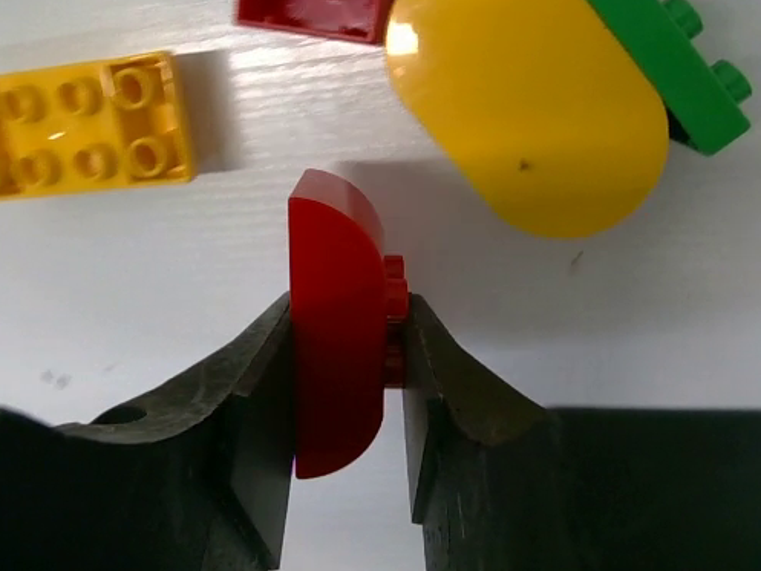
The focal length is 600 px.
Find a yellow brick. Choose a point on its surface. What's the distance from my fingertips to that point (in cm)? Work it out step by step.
Where the fingertips would meet: at (352, 310), depth ≈ 14.9 cm
Yellow brick: at (95, 126), depth ≈ 14.7 cm
Forward = object depth - fingertip depth = 14.7 - 14.9 = -0.2 cm
Right of the fingertips ≈ -6.3 cm
Down from the fingertips ≈ -4.5 cm
Distance = sqrt(forward^2 + right^2 + down^2) = sqrt((-0.2)^2 + (-6.3)^2 + (-4.5)^2) = 7.7 cm
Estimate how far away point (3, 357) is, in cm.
19.2
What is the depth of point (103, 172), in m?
0.146
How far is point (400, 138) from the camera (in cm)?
15.3
